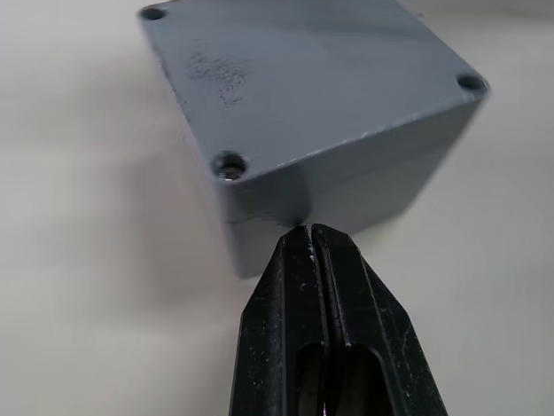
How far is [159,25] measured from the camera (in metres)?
0.100

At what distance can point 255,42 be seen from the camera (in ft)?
0.307

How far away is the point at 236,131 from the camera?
7.9 cm

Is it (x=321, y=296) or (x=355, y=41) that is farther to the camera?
(x=355, y=41)

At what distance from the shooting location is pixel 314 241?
0.267 ft

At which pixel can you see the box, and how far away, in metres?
(346, 187), 0.094 metres

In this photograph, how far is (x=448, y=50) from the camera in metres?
0.093

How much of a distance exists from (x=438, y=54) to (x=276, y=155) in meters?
0.055

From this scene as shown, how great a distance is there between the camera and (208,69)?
88mm

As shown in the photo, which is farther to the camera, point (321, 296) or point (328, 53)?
point (328, 53)

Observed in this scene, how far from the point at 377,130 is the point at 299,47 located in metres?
0.033

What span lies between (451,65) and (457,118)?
1.5 centimetres

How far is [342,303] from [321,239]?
19 mm

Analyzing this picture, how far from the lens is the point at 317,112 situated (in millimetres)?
81

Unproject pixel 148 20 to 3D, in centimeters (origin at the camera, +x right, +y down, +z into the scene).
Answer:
(-3.8, -5.5, 10.1)

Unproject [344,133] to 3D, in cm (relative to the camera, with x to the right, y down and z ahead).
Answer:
(1.5, -1.7, 7.8)

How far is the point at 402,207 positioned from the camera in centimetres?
11.9

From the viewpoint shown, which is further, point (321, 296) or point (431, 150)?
point (431, 150)
